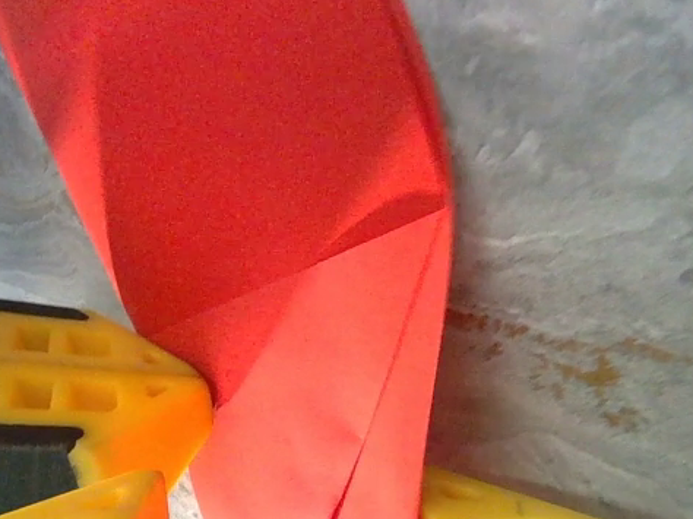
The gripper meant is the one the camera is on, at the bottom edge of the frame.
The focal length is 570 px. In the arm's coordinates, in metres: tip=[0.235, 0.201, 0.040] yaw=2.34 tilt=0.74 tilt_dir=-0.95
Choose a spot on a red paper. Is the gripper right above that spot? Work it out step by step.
Red paper: pixel (227, 81)
Spot straight below the gripper: (355, 434)
Gap right in the picture ≈ -0.031 m
Gap up in the picture ≈ 0.063 m
Picture right, in the arm's axes = (cos(yaw), sin(yaw)) = (cos(2.34), sin(2.34)) = (-0.696, 0.718)
Picture up, in the arm's axes = (-sin(yaw), cos(yaw)) = (-0.718, -0.696)
Move = gap right * picture right + gap up * picture up = -0.031 * (-0.696, 0.718) + 0.063 * (-0.718, -0.696) = (-0.024, -0.066) m
Target = tip + move = (0.235, 0.201) + (-0.024, -0.066) = (0.211, 0.135) m
Length of the move = sqrt((-0.024)^2 + (-0.066)^2) = 0.070 m
Lined up (within 0.02 m)? 0.070 >= 0.02, so no
